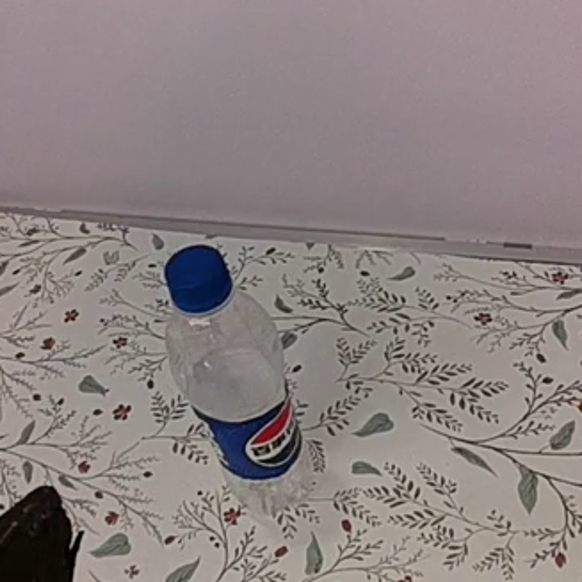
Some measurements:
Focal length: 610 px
<question>To approach the blue cap located at 198,278 from its side facing away from the gripper, should you come in from the right or left, in the camera's view?
A. right B. left</question>
<answer>B.</answer>
<question>Which way, right or left, is the wrong direction to pan the camera to centre the blue cap located at 198,278?
A. right B. left</question>
<answer>A.</answer>
